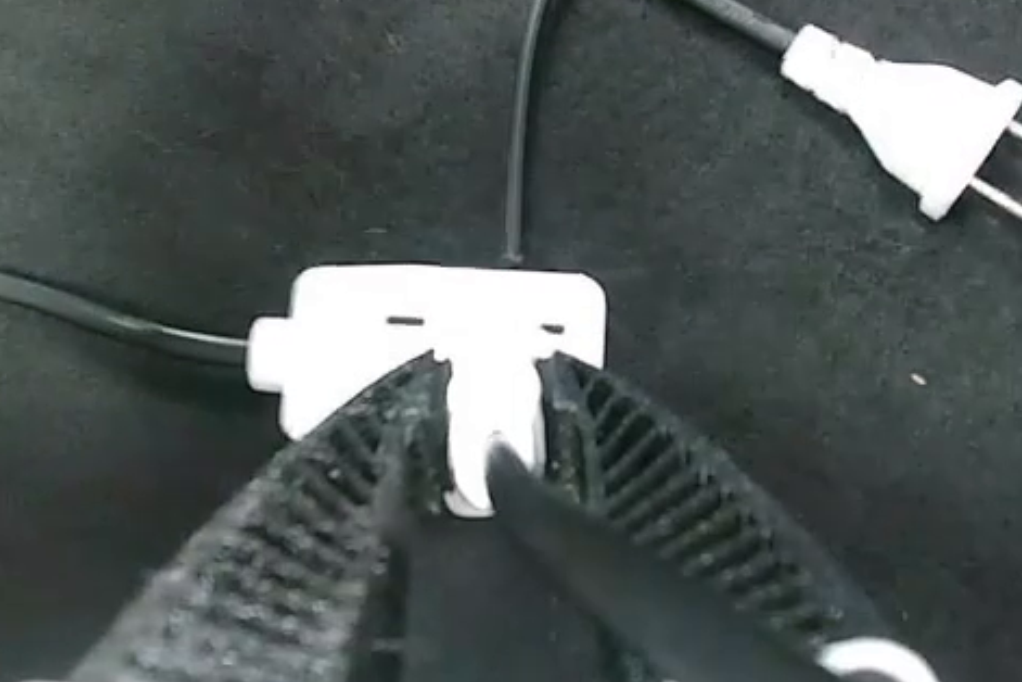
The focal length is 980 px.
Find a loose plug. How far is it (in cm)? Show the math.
Pixel: (905, 122)
Edge pixels: (903, 183), (935, 63)
Apparent span = sqrt((935 - 903)**2 + (183 - 63)**2) = 124 px
Real span ~ 2.1 cm
Depth = focal length * real span / apparent span = 980 * 2.1 / 124 = 16.6 cm
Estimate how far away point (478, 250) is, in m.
0.177
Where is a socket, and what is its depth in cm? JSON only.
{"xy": [430, 320], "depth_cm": 14.9}
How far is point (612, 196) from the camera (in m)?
0.178
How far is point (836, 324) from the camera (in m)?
0.173
